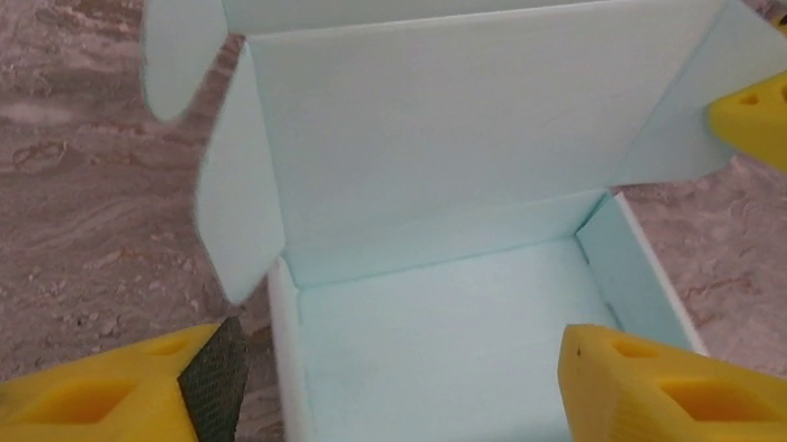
1. What lateral and vertical jog brings the TCP onto the line toward the paper box at pixel (487, 45) (mm)? Digits only. Positive means left and down.
-24, -40
2. What's the forward offset of the paper box at pixel (487, 45) from the fingertips along the tool axis (mm)? Digits only.
69
